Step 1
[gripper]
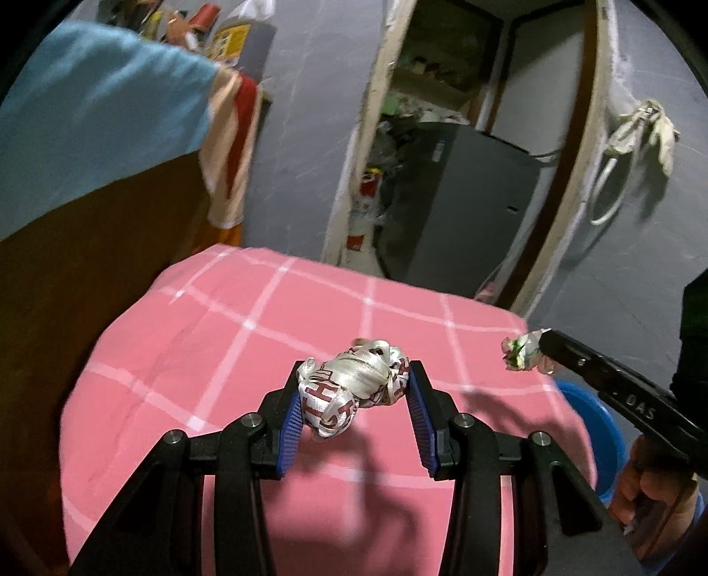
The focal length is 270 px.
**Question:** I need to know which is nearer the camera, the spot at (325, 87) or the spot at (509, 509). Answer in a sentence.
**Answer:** It looks like the spot at (509, 509) is nearer.

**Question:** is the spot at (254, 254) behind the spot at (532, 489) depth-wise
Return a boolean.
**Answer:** True

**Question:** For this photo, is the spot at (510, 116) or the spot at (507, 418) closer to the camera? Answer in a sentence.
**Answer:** The spot at (507, 418) sits closer.

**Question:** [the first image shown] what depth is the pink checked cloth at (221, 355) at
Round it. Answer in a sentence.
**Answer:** The depth is 7 inches.

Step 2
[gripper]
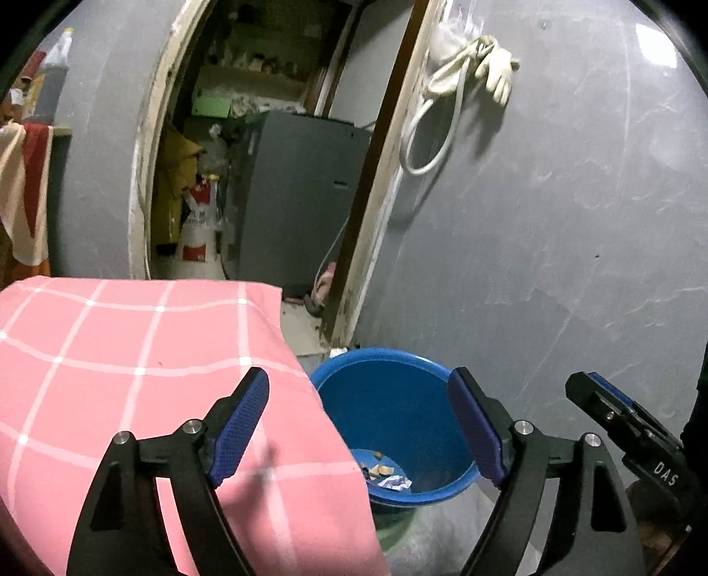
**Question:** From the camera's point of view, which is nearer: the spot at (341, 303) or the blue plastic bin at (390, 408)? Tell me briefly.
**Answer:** The blue plastic bin at (390, 408), I think.

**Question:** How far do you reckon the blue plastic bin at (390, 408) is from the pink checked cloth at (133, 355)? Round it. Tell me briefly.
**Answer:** 17 inches or so.

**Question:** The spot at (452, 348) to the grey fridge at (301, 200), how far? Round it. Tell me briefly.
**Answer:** approx 32 inches

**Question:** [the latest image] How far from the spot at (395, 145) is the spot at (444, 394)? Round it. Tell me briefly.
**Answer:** Somewhere around 28 inches.

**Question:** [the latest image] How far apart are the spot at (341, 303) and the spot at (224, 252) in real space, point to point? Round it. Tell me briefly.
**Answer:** Approximately 30 inches.

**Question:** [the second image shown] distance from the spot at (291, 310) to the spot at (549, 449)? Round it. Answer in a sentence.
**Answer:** It comes to 49 inches.

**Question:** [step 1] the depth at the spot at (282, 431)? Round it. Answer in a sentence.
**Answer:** It's about 3 inches away.

